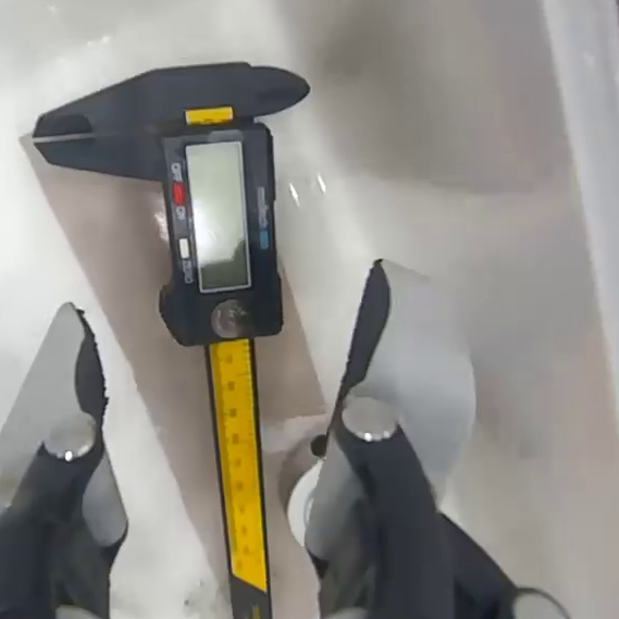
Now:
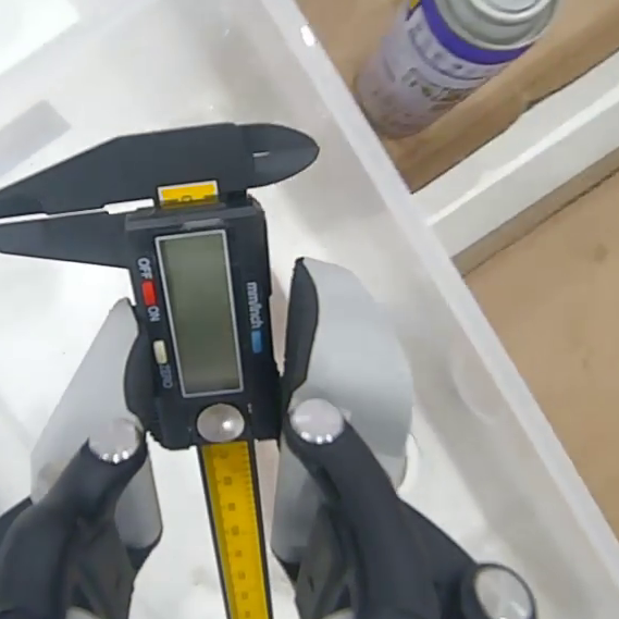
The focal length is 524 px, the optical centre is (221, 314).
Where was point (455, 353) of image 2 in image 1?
[568, 471]
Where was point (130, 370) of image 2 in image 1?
moved
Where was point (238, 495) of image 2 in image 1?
moved
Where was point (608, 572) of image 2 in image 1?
out of view
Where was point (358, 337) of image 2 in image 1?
moved
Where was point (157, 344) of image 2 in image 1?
moved
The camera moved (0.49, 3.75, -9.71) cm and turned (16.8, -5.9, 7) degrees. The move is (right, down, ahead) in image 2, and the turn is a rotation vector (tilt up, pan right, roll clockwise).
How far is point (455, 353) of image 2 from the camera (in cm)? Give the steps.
Same point in image 1: (568, 471)
Lens distortion: too large to triangulate
Estimated depth ~ 18.2 cm
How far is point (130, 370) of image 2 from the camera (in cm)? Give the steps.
Same point in image 1: it moved, so can't triangulate
Estimated depth ~ 10.4 cm
